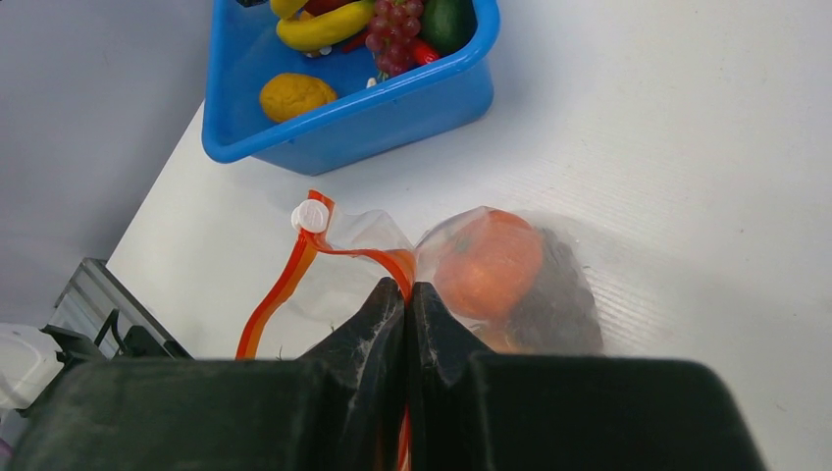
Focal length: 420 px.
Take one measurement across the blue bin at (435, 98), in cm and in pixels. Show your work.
True span ≈ 30.0 cm
Opposite edges: (206, 87), (492, 87)
Span in pixels = 492 - 206 = 286 px
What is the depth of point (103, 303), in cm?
61.6
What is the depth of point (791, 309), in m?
0.30
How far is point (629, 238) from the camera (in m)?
0.35
